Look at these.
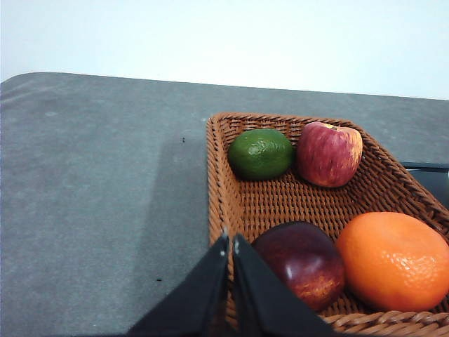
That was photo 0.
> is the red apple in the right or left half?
Right
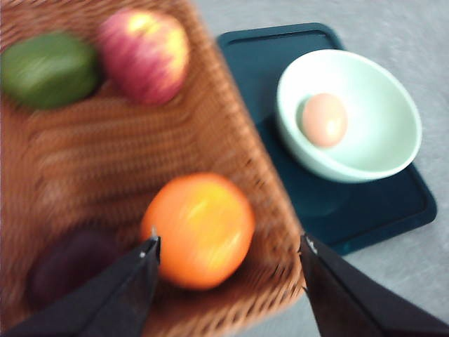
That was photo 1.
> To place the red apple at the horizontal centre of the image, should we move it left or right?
Right
